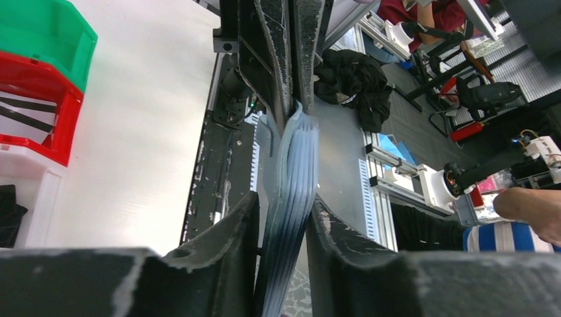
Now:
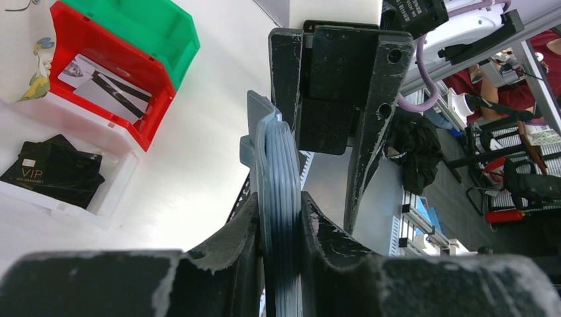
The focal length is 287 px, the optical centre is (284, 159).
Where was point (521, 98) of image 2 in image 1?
[453, 16]
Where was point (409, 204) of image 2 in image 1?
[371, 143]
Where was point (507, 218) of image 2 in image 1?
[469, 133]
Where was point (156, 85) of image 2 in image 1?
[57, 91]
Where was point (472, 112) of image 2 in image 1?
[411, 39]
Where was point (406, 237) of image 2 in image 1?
[376, 175]
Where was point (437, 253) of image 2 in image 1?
[409, 182]
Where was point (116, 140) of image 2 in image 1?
[23, 163]
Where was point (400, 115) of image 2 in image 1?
[340, 58]
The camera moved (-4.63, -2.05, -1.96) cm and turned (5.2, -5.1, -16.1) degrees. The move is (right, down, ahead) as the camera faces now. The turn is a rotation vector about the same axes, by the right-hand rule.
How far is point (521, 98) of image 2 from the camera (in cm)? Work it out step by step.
In image 1: (453, 16)
Lens distortion: small
With the camera's turn undone = (453, 16) rotated by (-5.2, 5.1, 16.1) degrees = (514, 96)
Shift in x = 514 - 521 = -7 px, too small to triangulate
Estimated depth ≈ 130.8 cm
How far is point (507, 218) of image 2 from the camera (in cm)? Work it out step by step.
In image 1: (469, 133)
Lens distortion: small
With the camera's turn undone = (469, 133) rotated by (-5.2, 5.1, 16.1) degrees = (504, 218)
Shift in x = 504 - 507 = -3 px, too small to triangulate
Estimated depth ≈ 375.3 cm
